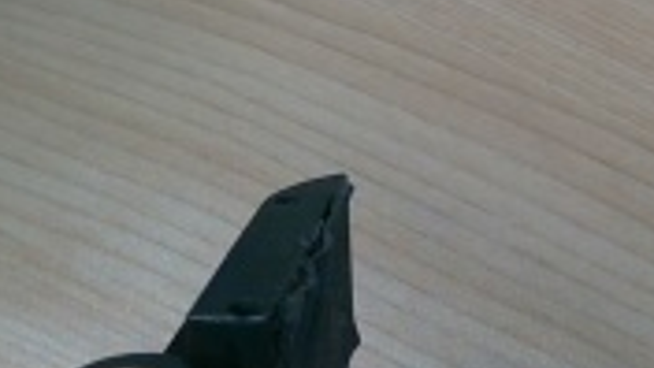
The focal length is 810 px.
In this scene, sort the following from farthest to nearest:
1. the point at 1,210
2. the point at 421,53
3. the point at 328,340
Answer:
the point at 421,53 > the point at 1,210 > the point at 328,340

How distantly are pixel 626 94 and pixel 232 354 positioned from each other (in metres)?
0.13

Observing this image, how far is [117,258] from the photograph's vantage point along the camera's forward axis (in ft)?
0.51

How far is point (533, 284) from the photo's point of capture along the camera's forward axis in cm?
15.1

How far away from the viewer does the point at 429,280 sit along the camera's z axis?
15.2 cm

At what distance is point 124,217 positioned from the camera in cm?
16.2

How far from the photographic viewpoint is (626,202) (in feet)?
0.53

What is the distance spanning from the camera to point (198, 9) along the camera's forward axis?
7.56 inches

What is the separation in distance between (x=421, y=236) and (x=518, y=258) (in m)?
0.02

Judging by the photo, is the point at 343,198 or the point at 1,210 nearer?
the point at 343,198

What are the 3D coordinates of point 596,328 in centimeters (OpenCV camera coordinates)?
(5.0, 2.7, 14.5)

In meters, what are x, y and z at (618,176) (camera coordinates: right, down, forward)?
(0.062, -0.002, 0.164)

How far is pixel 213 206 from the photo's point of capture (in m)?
0.16

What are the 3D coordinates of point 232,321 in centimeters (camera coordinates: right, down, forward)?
(-0.8, 1.2, 7.1)

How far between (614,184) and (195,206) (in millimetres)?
85

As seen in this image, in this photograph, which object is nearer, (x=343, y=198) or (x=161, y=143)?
(x=343, y=198)

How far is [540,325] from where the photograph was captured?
0.479 ft

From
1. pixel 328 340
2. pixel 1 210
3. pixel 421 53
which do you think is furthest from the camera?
pixel 421 53

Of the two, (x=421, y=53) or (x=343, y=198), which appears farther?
(x=421, y=53)

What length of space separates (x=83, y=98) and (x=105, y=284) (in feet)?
0.14

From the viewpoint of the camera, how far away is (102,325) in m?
0.15

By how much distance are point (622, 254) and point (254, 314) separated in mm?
104

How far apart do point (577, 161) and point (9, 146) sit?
0.376 ft
